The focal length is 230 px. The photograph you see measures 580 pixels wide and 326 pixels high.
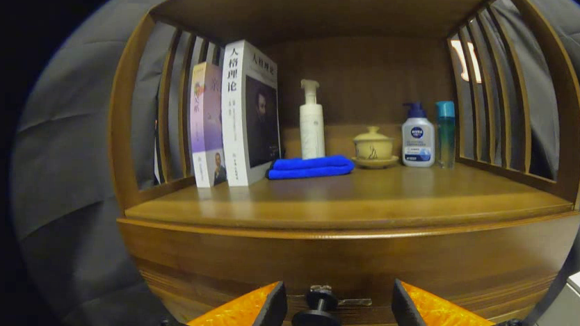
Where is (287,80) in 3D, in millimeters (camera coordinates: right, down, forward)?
(-16, -225, 511)

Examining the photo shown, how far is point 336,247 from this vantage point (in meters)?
0.14

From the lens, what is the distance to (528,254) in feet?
0.31

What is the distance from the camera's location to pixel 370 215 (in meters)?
0.16

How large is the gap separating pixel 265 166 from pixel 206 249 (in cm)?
22.9

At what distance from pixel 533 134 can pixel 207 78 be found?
19.37 inches

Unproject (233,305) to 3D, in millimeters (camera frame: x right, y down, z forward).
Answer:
(-37, 86, 100)

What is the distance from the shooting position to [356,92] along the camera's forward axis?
0.47m

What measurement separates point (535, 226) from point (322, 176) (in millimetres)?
288

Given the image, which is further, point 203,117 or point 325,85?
point 325,85

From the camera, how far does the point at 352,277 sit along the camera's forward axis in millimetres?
142

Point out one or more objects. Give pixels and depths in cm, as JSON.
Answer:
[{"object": "little lidded cup", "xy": [373, 145], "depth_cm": 35.7}, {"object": "folded blue cloth", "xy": [309, 164], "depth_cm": 34.7}, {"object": "counter", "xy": [352, 204], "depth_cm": 18.9}, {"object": "short white bottle", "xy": [418, 138], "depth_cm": 35.2}, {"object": "tall white pump bottle", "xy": [311, 121], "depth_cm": 40.1}, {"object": "thin teal bottle", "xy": [445, 131], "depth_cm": 32.6}]

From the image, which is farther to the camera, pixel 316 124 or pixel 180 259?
pixel 316 124

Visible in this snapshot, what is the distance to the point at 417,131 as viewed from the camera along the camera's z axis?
35.2cm

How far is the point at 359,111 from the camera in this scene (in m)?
0.47

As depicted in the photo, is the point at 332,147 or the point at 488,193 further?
the point at 332,147

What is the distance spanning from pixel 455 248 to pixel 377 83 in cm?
43.9

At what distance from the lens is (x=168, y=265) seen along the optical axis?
0.20 metres
